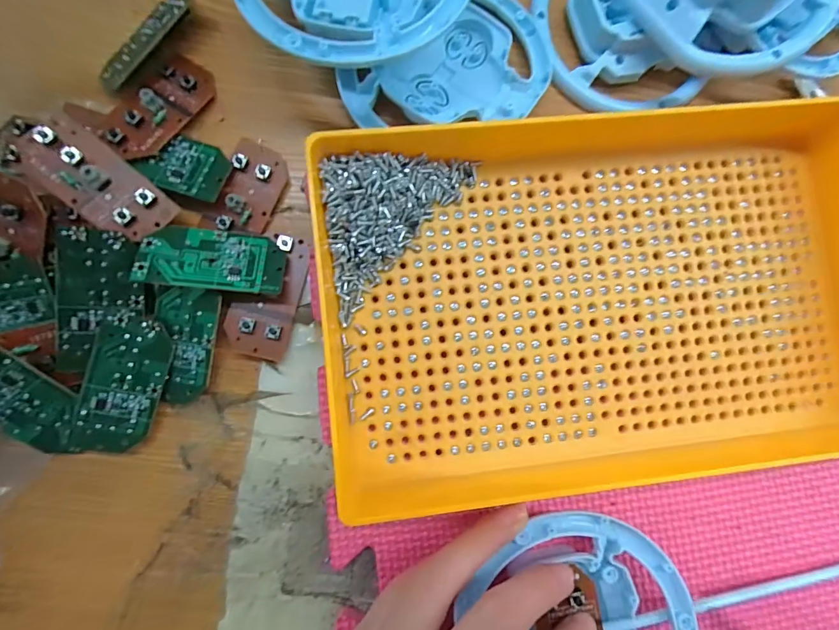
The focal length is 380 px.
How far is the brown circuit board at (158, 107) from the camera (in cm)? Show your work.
Endpoints: (113, 146), (199, 65)
Physical size: about 5.6 cm
Size in the image = sqrt((199 - 113)^2 + (146 - 65)^2) = 118 px
Depth = focal length * physical size / size in the image = 380 * 5.6 / 118 = 18.0 cm
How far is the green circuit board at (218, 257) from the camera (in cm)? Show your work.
Endpoints: (136, 252), (285, 268)
Physical size: about 6.7 cm
Size in the image = sqrt((285 - 136)^2 + (268 - 252)^2) = 150 px
Depth = focal length * physical size / size in the image = 380 * 6.7 / 150 = 17.0 cm
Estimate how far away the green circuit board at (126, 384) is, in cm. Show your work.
Endpoints: (142, 316), (100, 452)
Physical size: about 6.3 cm
Size in the image = sqrt((142 - 100)^2 + (452 - 316)^2) = 142 px
Depth = focal length * physical size / size in the image = 380 * 6.3 / 142 = 16.9 cm
